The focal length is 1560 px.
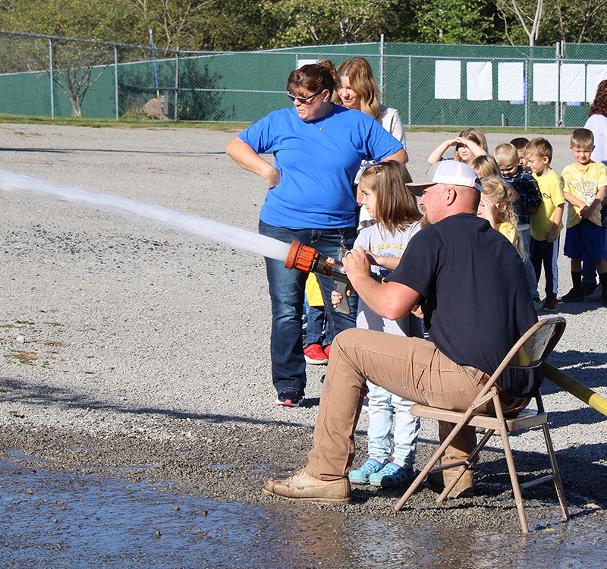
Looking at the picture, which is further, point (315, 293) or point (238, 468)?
point (315, 293)

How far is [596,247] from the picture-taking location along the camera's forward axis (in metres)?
17.4

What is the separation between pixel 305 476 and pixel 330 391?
459 millimetres

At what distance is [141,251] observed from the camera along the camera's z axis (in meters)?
20.0

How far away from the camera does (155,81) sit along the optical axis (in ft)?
168

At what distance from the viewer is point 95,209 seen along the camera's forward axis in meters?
24.0

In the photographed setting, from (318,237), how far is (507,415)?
3.23 metres

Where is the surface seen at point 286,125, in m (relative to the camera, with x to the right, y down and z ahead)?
(-0.11, -1.07, 10.47)

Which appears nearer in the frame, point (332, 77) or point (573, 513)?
point (573, 513)

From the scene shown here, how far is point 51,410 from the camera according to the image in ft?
32.9

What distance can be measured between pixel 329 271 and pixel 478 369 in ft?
4.66

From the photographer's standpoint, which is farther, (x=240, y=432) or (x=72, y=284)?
(x=72, y=284)

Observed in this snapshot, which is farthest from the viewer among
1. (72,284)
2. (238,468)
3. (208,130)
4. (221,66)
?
(221,66)

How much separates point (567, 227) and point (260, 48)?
191 ft

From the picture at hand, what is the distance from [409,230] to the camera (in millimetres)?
9054

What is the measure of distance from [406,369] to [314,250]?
1249 millimetres

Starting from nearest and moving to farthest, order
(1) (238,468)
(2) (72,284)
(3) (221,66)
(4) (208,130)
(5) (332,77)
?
1. (1) (238,468)
2. (5) (332,77)
3. (2) (72,284)
4. (4) (208,130)
5. (3) (221,66)

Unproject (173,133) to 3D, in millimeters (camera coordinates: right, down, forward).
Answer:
(-3566, -4149, 42655)

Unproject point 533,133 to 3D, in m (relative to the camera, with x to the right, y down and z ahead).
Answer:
(7.30, -4.82, 49.53)

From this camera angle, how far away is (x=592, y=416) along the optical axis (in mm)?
10722

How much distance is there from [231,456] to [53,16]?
62.9m

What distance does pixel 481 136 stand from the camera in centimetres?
1360

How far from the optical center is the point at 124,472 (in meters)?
8.23
